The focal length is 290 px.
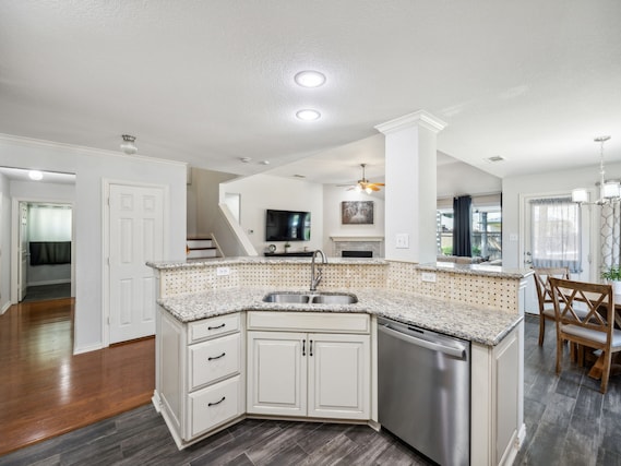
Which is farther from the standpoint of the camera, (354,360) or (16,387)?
(16,387)

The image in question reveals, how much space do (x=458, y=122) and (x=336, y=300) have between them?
1.85 m

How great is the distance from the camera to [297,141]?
10.1ft

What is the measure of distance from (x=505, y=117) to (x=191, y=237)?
5.14 meters

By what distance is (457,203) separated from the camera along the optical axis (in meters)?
6.04

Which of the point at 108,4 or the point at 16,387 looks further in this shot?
the point at 16,387

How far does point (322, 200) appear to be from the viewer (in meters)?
7.32

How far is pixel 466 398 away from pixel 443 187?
534cm

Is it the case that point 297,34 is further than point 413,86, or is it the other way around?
point 413,86

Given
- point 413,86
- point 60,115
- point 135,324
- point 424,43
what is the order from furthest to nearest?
point 135,324
point 60,115
point 413,86
point 424,43

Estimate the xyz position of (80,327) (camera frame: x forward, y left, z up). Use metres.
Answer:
(3.26, 2.56, -1.06)

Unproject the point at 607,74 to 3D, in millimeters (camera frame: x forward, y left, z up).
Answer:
(1725, -1792, 954)

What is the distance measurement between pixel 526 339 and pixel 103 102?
197 inches

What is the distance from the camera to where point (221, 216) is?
5360 millimetres

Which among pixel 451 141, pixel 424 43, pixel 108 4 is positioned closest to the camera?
pixel 108 4

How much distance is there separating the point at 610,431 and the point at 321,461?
1961 millimetres

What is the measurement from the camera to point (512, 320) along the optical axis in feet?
5.46

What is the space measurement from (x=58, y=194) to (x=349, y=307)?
6.41m

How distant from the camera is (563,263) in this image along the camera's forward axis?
4.43m

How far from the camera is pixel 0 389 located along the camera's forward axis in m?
2.46

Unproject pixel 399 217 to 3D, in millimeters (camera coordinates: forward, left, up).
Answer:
(2443, -759, 129)

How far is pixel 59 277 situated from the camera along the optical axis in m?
7.12

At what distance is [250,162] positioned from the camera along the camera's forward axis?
3.95 meters
